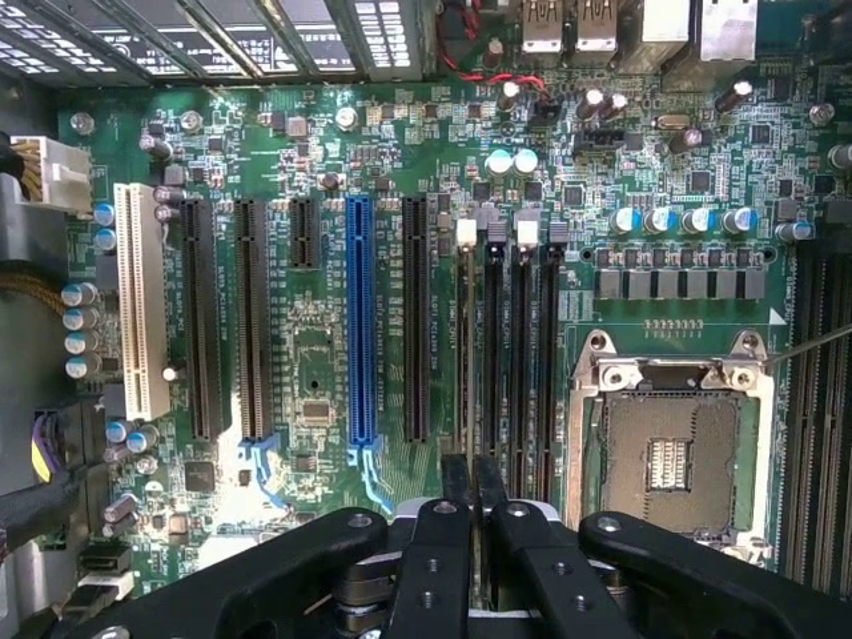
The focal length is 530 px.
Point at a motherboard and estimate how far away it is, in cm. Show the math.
Pixel: (386, 278)
Edge pixels: (83, 341), (790, 312)
Span in pixels = √((790 − 83)² + (341 − 312)²) = 708 px
True span ≈ 26.4 cm
Distance = focal length × true span ÷ span in pixels = 530 × 26.4 ÷ 708 = 19.8 cm
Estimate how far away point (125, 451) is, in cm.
19.8
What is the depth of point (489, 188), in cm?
19.1
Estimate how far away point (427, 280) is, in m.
0.19
